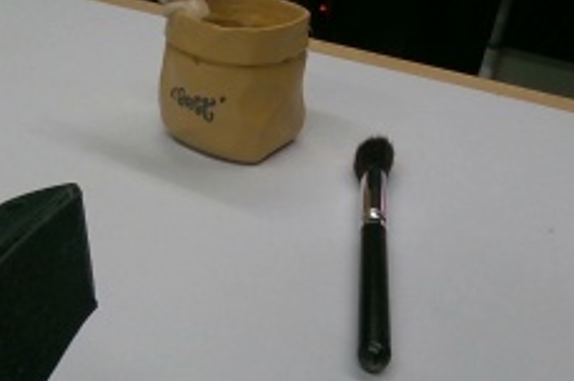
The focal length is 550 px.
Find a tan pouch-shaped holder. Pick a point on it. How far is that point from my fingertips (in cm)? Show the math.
Where the fingertips would meet: pixel (348, 214), depth ~ 11.2 cm
Tan pouch-shaped holder: pixel (234, 61), depth ~ 27.1 cm
Forward = object depth - fingertip depth = 27.1 - 11.2 = 15.9 cm
Right of the fingertips ~ -4.4 cm
Down from the fingertips ~ -6.7 cm
Straight-line distance = sqrt(forward**2 + right**2 + down**2) = sqrt(15.9**2 + (-4.4)**2 + (-6.7)**2) = 17.8 cm
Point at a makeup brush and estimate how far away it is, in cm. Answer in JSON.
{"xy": [374, 159], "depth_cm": 28.7}
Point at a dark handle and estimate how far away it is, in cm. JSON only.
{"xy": [374, 334], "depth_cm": 18.8}
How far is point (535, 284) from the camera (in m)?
0.23
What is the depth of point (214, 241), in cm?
24.5
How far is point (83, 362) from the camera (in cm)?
18.4
